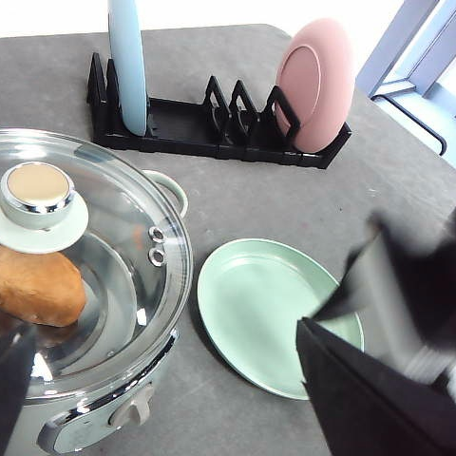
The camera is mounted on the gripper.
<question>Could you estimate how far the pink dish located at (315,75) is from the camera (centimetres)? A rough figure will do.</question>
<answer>Estimated at 64cm.</answer>
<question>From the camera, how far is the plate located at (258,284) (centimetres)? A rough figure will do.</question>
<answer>About 54cm.</answer>
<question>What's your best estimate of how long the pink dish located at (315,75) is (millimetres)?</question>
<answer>It measures roughly 193mm.</answer>
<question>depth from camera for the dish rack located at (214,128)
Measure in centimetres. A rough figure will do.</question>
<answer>About 70cm.</answer>
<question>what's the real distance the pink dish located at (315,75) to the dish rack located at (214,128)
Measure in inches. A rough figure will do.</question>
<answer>About 7in.</answer>
